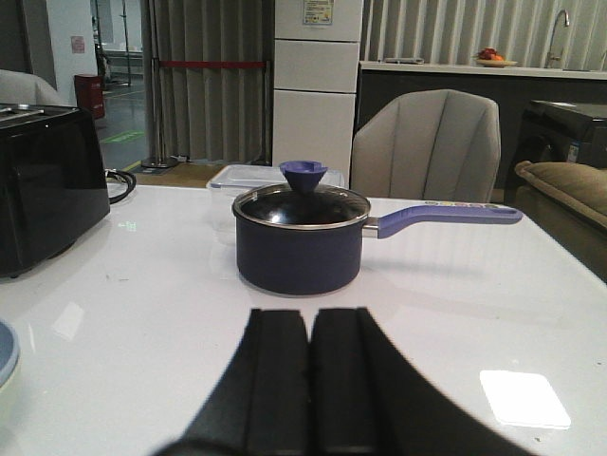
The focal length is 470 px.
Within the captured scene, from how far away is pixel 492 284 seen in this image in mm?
598

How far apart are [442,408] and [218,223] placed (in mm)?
701

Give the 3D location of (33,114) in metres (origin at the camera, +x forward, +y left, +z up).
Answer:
(0.628, 0.356, 0.136)

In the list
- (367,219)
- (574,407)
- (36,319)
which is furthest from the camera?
(367,219)

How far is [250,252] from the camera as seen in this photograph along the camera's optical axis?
54.8 cm

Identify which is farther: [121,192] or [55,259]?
[121,192]

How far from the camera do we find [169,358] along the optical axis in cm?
43.2

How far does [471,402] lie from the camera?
392 mm

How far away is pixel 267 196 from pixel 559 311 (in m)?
0.37

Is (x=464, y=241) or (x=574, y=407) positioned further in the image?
(x=464, y=241)

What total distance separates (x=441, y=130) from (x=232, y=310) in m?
1.30

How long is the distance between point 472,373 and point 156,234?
19.18 inches

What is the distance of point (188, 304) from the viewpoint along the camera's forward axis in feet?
1.71

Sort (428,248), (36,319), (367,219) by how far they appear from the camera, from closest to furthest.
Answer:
(36,319)
(367,219)
(428,248)

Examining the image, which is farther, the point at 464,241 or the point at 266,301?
the point at 464,241

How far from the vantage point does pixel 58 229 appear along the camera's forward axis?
0.61m

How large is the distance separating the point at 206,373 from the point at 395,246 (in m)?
0.38

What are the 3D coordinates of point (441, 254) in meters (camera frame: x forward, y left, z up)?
(0.680, -0.205, -0.054)

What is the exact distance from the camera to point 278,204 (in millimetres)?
564

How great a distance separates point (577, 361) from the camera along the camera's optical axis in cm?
45.1

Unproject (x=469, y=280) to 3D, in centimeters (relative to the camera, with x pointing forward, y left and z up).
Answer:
(60.4, -21.7, -8.2)

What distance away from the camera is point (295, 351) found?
3.80 inches

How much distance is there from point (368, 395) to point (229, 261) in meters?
0.55
